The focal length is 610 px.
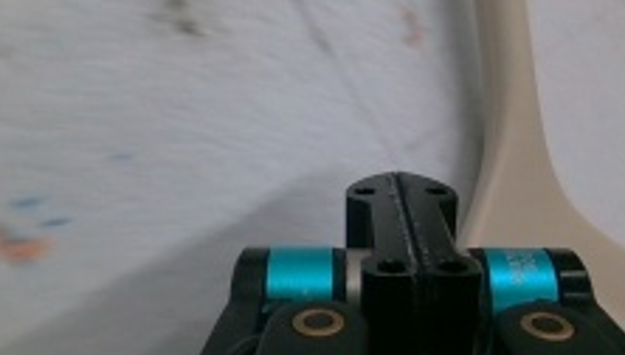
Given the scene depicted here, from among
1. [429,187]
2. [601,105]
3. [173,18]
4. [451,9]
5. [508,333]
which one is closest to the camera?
[508,333]

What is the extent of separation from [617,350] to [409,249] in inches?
1.06

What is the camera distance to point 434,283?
73 millimetres

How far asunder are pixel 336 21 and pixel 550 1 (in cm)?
8.0

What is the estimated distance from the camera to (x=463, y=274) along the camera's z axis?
0.073 meters

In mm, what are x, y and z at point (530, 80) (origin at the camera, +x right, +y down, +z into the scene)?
(56, -25, 154)

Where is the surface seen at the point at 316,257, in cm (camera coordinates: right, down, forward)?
(0.1, 1.1, 8.0)

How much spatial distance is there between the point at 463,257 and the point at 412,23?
0.275ft

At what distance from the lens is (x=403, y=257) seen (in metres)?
0.076

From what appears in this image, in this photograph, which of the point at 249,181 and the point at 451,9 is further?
the point at 451,9

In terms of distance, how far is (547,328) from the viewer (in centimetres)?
6.7

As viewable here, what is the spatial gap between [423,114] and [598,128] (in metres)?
0.065

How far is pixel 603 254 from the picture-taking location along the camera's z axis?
0.154 m

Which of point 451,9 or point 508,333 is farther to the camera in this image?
point 451,9

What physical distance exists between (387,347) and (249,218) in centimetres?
4.3

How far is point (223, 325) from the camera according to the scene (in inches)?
2.89

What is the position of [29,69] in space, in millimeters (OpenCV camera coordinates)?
(-45, -17, 99)

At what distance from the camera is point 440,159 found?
135 mm

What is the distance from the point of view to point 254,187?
11.2cm

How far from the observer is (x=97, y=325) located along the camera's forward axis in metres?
0.092

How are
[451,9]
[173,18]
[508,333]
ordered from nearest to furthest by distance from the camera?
[508,333] → [173,18] → [451,9]

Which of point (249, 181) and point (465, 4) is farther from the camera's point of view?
point (465, 4)
